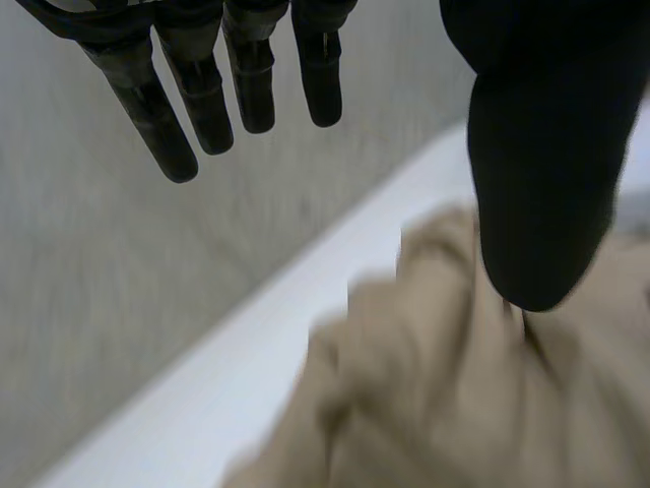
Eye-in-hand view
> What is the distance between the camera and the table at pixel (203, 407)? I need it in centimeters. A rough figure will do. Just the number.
52
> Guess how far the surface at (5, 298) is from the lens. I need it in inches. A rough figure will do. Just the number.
22
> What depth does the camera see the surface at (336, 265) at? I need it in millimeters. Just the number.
675
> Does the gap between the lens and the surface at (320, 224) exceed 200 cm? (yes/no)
No
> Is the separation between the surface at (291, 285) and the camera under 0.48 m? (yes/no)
No
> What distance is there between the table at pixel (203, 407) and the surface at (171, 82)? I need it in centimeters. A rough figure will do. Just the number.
51
